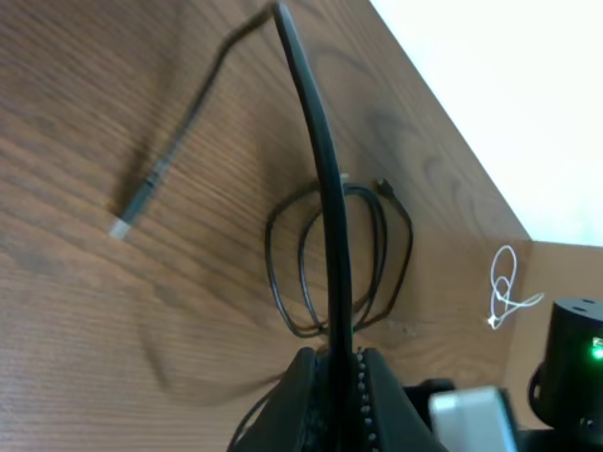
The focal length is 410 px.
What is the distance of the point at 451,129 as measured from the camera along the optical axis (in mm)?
583

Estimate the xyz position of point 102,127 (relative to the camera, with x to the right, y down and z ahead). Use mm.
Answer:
(-120, -60, 258)

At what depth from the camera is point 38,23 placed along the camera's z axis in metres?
0.231

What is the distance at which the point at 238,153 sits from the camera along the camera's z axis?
1.078 ft

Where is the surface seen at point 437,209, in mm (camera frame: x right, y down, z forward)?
(198, -25, 576)

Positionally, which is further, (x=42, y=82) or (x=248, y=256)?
(x=248, y=256)

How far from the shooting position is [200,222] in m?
0.311

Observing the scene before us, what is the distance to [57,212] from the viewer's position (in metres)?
0.246

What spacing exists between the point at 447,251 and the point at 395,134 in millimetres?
227

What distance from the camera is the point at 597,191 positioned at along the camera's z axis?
62.6 cm

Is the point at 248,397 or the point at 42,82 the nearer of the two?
the point at 42,82

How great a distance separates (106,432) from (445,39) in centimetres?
47.5

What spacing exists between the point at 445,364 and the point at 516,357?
339mm

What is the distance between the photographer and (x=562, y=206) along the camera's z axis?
0.721 m

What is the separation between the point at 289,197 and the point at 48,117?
0.619 ft

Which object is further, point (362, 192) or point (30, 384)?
point (362, 192)

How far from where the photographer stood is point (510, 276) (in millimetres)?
839
